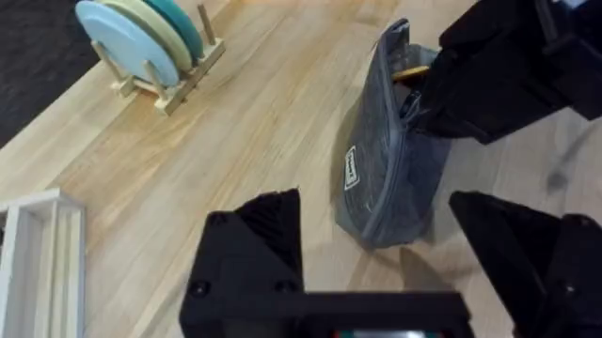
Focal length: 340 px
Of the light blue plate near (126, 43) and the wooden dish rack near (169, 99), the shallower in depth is the light blue plate.
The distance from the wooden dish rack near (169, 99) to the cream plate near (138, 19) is 9.0 centimetres.
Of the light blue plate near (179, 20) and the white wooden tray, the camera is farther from the light blue plate.
